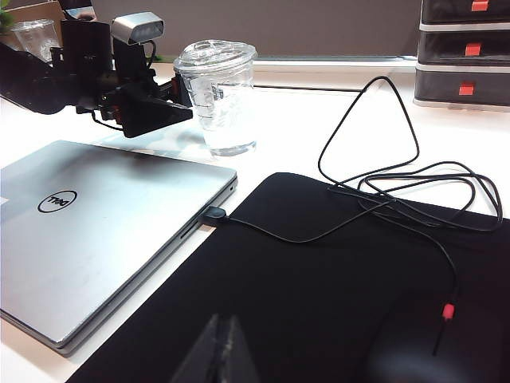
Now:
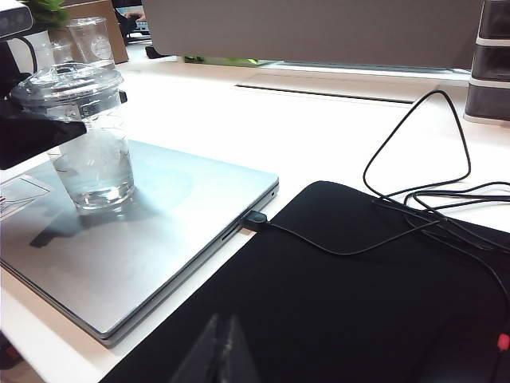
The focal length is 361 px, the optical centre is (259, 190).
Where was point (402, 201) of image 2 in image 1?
[355, 186]
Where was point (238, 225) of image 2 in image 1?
[197, 222]
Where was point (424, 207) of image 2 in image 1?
[376, 191]
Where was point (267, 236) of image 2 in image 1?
[226, 231]
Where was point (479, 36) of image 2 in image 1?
[421, 22]
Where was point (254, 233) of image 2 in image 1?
[214, 228]
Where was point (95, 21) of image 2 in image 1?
[42, 23]
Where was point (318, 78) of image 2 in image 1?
[274, 72]
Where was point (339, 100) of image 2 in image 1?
[295, 93]
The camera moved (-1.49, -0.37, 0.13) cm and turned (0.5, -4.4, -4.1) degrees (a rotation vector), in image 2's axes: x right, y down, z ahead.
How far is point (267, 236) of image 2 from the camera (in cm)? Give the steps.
Same point in image 1: (226, 231)
Lens distortion: small
Without the rotation = (226, 231) rotated by (-0.5, 4.4, 4.1) degrees = (251, 233)
Disparity in x = 251 − 267 = -16 px
Pixels from centre = 251 − 259 = -8 px
Depth = (focal length × move right − pixels from centre × move ahead) ÷ disparity = (361 × (-1.49) − (-8) × 0.13) ÷ (-16) = (-537.89 − (-1.04)) ÷ (-16) = -536.85 ÷ (-16) = 33.6 cm
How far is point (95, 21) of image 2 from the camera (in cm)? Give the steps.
Same point in image 1: (42, 23)
Lens distortion: small
Without the rotation = (42, 23) rotated by (-0.5, 4.4, 4.1) degrees = (90, 20)
Disparity in x = 90 − 95 = -5 px, too small to triangulate
Depth by eye ≈ 85.7 cm
